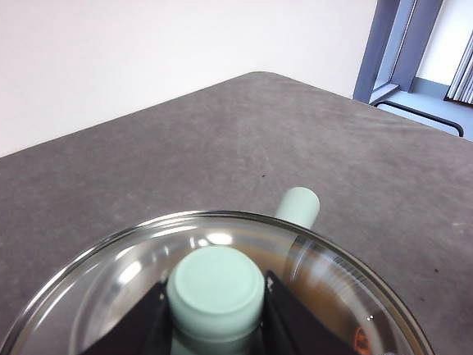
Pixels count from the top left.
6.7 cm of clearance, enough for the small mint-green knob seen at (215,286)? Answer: yes
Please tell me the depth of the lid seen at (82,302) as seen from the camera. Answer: about 15.7 cm
